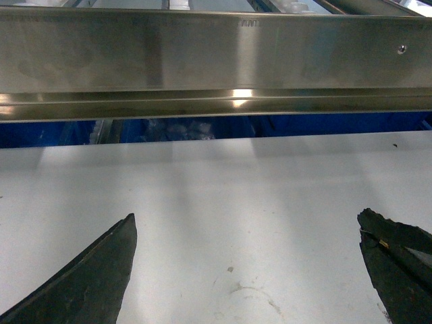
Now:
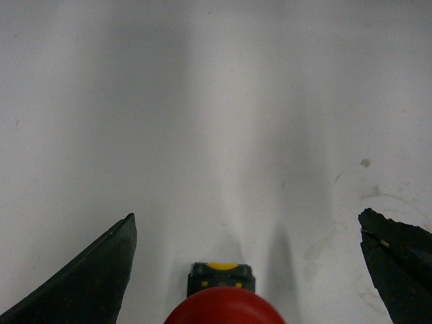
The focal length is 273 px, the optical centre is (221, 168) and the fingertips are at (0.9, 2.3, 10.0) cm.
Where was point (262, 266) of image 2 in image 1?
out of view
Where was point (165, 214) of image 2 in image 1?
out of view
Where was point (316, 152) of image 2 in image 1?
[200, 268]
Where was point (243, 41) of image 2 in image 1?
[151, 204]
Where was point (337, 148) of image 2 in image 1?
[212, 263]
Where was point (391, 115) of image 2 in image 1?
[242, 236]
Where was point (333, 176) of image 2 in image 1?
[211, 282]
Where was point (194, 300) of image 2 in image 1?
out of view
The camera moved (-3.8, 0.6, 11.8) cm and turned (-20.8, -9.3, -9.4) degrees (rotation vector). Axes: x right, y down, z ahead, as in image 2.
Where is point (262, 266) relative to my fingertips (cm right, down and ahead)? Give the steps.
Same point in image 1: out of view, so can't triangulate
Depth ≈ 13.5 cm
Right of the camera = (x - centre x) × depth / focal length = (262 - 221) × 13.5 / 273 = 2.0 cm
Down from the camera = (y - centre y) × depth / focal length = (266 - 168) × 13.5 / 273 = 4.8 cm
From the fingertips = (right, down, depth) - fingertips = (2.0, 4.8, 13.5) - (0.9, 2.3, 10.0) = (1.1, 2.5, 3.5) cm
Between the fingers? no
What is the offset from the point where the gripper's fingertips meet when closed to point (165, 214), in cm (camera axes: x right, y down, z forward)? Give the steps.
Same point in image 1: out of view, so can't triangulate
Depth ≈ 14.2 cm
Right of the camera = (x - centre x) × depth / focal length = (165 - 221) × 14.2 / 273 = -2.9 cm
Down from the camera = (y - centre y) × depth / focal length = (214 - 168) × 14.2 / 273 = 2.4 cm
From the fingertips = (right, down, depth) - fingertips = (-2.9, 2.4, 14.2) - (0.9, 2.3, 10.0) = (-3.8, 0.1, 4.2) cm
Between the fingers? no
